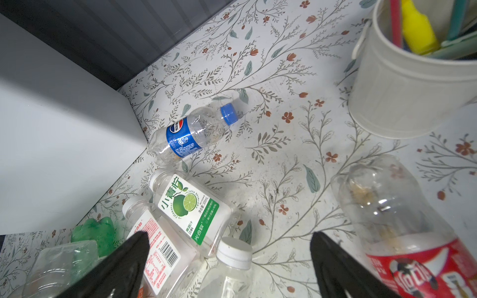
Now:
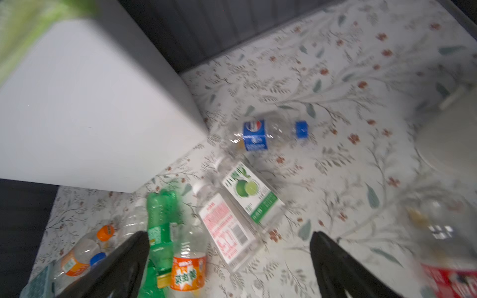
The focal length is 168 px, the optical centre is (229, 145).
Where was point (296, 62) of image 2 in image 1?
[227, 49]
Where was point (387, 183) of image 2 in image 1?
[325, 160]
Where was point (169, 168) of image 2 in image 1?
[110, 191]
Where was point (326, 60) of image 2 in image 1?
[255, 40]
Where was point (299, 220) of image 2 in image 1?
[240, 223]
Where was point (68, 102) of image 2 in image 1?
out of view
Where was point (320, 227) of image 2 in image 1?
[261, 227]
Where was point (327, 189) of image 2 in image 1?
[265, 180]
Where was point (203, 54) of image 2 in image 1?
[142, 61]
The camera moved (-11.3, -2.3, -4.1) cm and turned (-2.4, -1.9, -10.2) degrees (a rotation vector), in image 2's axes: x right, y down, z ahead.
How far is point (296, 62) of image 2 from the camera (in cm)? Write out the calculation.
Match in image 1: (227, 49)
Lens distortion: small, but non-square pixels can throw off triangulation
Depth: about 38.8 cm
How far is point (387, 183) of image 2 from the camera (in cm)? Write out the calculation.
Match in image 1: (325, 160)
Lens distortion: small
Without the rotation = (325, 160) rotated by (2.4, 1.9, 10.2) degrees = (328, 171)
Parallax in x = 328 - 387 = -59 px
Pixels from centre = 328 - 229 = 99 px
Depth = (focal length * move right - pixels from centre * move ahead) / parallax = (168 * (-11.3) - 99 * (-4.1)) / (-59) = (-1898.4 - (-405.9)) / (-59) = -1492.5 / (-59) = 25.3 cm
